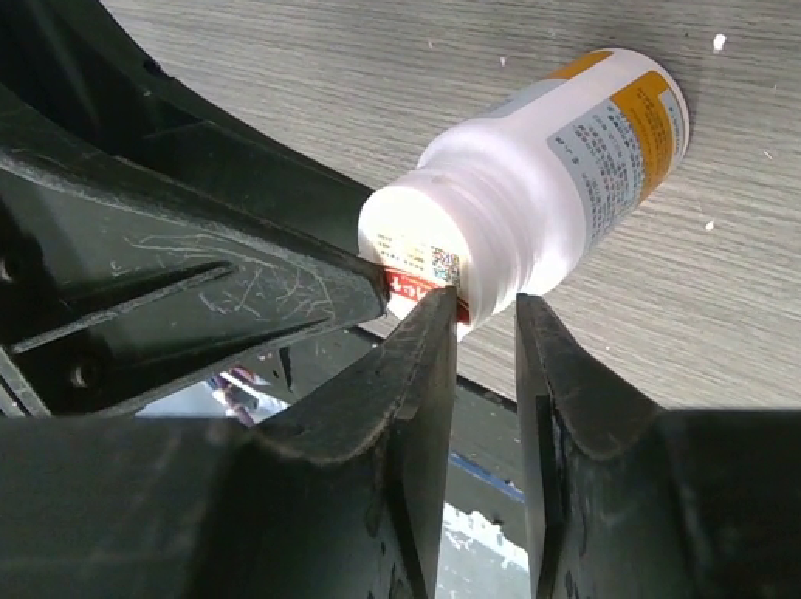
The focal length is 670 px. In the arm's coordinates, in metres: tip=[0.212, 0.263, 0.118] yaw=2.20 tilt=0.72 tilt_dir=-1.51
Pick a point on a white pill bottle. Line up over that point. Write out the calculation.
White pill bottle: at (533, 174)
Going straight down, the gripper lands at: (481, 305)
Offset right in the picture ≈ -0.001 m
Offset up in the picture ≈ 0.024 m
Picture right, in the arm's axes = (cos(yaw), sin(yaw)) = (cos(2.20), sin(2.20)) = (-0.589, 0.808)
Picture up, in the arm's axes = (-sin(yaw), cos(yaw)) = (-0.808, -0.589)
Move = offset right × picture right + offset up × picture up = -0.001 × (-0.589, 0.808) + 0.024 × (-0.808, -0.589) = (-0.019, -0.015) m
New position = tip + move = (0.212, 0.263) + (-0.019, -0.015) = (0.193, 0.248) m
Distance to move = √((-0.019)² + (-0.015)²) = 0.024 m
Lined up before the move (within 0.02 m)? 0.024 ≥ 0.02, so no
